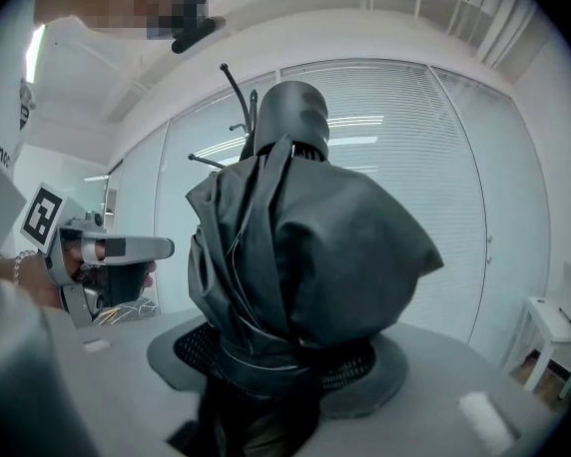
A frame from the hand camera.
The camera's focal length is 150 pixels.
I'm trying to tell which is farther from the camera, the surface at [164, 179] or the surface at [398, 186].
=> the surface at [164, 179]
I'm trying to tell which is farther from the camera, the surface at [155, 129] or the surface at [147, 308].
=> the surface at [155, 129]
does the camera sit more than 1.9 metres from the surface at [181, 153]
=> no
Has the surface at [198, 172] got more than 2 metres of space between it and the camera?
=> no
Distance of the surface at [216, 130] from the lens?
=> 0.966 metres
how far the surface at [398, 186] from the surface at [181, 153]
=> 1.556 metres
